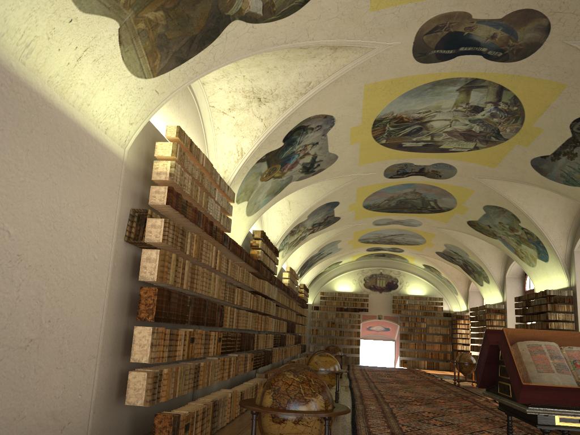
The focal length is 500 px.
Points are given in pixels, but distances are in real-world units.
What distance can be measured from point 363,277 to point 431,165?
2033 cm

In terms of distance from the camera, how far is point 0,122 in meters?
4.57

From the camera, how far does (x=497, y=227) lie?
2048 cm

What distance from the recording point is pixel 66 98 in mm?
5614

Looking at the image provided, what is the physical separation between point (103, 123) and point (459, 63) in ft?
24.6

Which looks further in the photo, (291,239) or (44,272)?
(291,239)

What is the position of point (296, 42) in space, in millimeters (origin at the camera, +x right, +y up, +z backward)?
(112, 3189, -8641)

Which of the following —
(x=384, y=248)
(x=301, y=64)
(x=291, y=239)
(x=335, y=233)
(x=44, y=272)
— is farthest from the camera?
(x=384, y=248)

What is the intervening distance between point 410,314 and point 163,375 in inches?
1145

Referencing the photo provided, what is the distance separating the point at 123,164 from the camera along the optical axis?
704 cm

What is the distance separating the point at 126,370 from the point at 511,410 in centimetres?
534

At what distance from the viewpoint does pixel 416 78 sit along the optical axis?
1106 centimetres

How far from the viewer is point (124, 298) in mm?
7459

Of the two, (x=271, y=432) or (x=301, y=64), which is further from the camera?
(x=301, y=64)

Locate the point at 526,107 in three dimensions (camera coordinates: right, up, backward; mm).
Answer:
(5566, 2829, -11819)

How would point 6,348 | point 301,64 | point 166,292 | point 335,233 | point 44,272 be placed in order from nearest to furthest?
point 6,348 < point 44,272 < point 166,292 < point 301,64 < point 335,233

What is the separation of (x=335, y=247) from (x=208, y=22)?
74.3ft

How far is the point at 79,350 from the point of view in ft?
19.9

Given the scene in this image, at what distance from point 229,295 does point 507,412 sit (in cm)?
671

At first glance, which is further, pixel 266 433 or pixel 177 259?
pixel 177 259

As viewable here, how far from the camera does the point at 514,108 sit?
1201cm

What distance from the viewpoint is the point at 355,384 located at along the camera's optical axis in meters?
19.4

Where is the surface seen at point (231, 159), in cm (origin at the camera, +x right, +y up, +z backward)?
(-134, 156, -1151)
